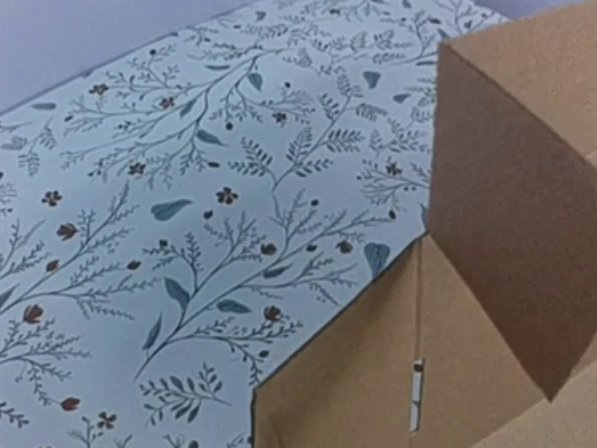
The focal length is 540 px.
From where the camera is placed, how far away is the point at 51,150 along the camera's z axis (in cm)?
44.0

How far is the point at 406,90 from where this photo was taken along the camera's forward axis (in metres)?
0.53

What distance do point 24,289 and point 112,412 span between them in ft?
0.38

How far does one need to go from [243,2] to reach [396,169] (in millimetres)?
311

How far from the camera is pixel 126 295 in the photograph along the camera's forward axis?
35.7 centimetres

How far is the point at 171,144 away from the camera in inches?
17.94

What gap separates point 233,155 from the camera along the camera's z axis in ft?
1.48

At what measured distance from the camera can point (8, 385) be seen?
30.5cm

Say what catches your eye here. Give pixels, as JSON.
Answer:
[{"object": "paper box", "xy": [348, 439]}]

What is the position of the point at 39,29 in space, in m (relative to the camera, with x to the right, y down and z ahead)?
(-0.240, -0.186, 0.450)

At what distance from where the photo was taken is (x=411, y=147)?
0.48 meters

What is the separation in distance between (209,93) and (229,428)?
1.049ft

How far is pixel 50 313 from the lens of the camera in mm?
341

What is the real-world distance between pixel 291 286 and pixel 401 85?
26.9cm

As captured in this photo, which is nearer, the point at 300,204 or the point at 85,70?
the point at 300,204

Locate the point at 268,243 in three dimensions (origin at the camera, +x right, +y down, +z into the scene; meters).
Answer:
(-0.021, 0.014, 0.396)

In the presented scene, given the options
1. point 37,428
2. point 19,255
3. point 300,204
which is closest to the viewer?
point 37,428

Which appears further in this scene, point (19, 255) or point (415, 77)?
point (415, 77)
